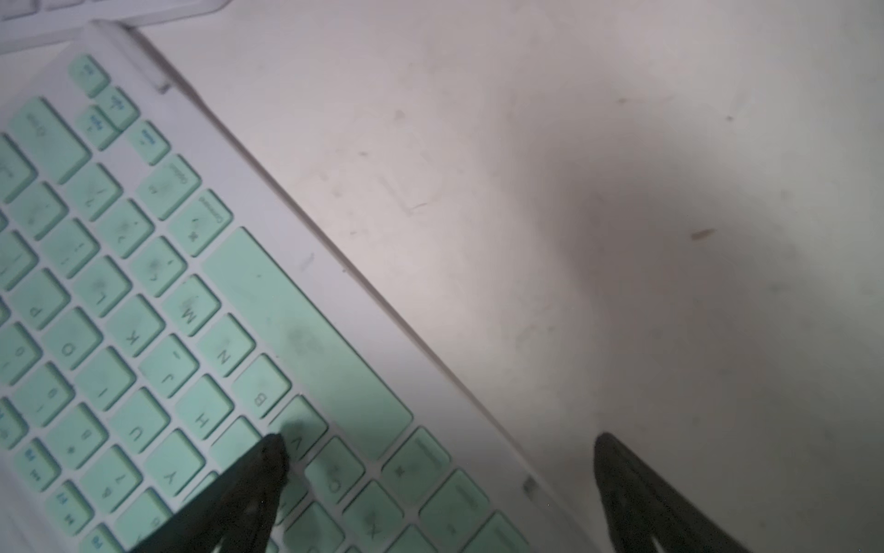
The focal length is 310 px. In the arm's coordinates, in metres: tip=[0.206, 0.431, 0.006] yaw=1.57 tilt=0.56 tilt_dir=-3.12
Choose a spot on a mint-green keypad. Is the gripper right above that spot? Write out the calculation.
Mint-green keypad: at (136, 325)
Going straight down, the gripper lands at: (442, 450)
Error right in the image ≈ -0.093 m
Error up in the image ≈ 0.035 m
Image right, in the arm's axes = (cos(yaw), sin(yaw)) = (cos(1.57), sin(1.57)) = (0.001, 1.000)
Image up, in the arm's axes = (-sin(yaw), cos(yaw)) = (-1.000, 0.001)
Move = error right × image right + error up × image up = -0.093 × (0.001, 1.000) + 0.035 × (-1.000, 0.001) = (-0.035, -0.093) m
Target = tip + move = (0.206, 0.431) + (-0.035, -0.093) = (0.171, 0.338) m
Distance to move = √((-0.035)² + (-0.093)²) = 0.099 m
Lined up (within 0.02 m)? 0.099 ≥ 0.02, so no
